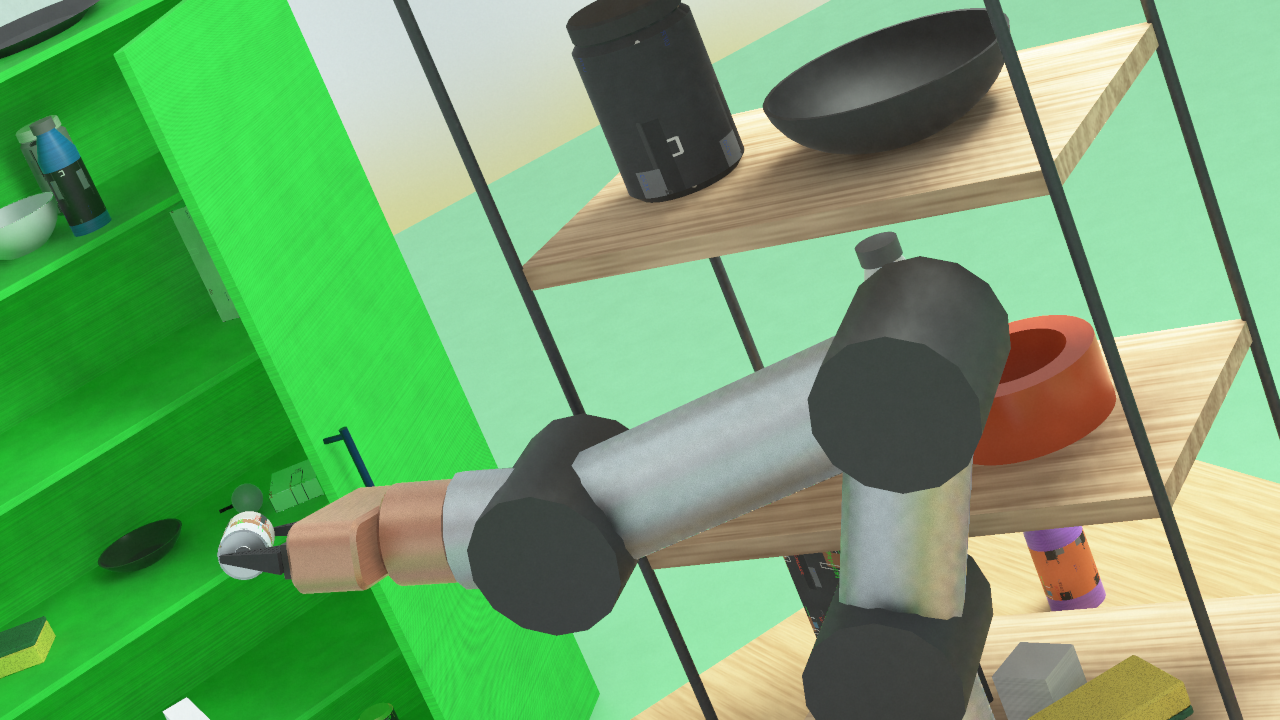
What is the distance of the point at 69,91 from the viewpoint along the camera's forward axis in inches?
126.29

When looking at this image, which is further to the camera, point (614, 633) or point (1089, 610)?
point (614, 633)

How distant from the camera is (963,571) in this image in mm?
1384

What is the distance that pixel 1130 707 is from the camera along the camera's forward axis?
1557 millimetres

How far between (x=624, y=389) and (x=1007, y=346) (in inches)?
124.05

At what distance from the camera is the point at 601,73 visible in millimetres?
1507

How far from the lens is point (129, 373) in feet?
10.56

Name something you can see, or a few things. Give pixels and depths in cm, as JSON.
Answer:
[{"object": "battery", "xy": [245, 539], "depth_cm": 150.7}, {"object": "jar", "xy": [655, 96], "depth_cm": 150.5}]

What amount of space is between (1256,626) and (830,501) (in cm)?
32.5

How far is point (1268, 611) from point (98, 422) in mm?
1825

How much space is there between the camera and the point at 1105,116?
1.41 m

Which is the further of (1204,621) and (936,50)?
(936,50)

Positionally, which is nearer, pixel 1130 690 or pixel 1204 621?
pixel 1204 621

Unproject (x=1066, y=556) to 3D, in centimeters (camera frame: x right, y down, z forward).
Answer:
(31.7, 14.6, 175.3)

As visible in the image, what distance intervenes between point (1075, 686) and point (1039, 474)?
21.6 cm

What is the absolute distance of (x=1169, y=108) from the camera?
15.644 ft

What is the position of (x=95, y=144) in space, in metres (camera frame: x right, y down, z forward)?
(-0.746, -0.295, 3.235)

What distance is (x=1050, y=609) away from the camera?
1.79 metres
